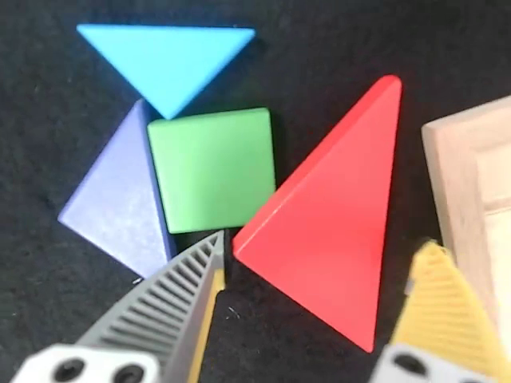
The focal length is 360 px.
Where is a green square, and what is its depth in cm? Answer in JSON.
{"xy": [214, 167], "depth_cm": 10.3}
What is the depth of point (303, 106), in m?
0.105
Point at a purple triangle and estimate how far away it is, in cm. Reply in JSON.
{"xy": [120, 200], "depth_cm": 10.7}
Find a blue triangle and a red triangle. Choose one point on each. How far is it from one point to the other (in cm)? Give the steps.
Blue triangle: pixel (172, 60), depth: about 9.5 cm
Red triangle: pixel (331, 224), depth: about 10.9 cm
Difference across the image: about 6.3 cm
Depth difference = 10.9 - 9.5 = 1.4 cm
Distance = sqrt(difference across the image^2 + depth difference^2) = sqrt(6.3^2 + 1.4^2) = 6.5 cm
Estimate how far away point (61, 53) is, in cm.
10.3
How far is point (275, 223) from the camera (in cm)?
10.7
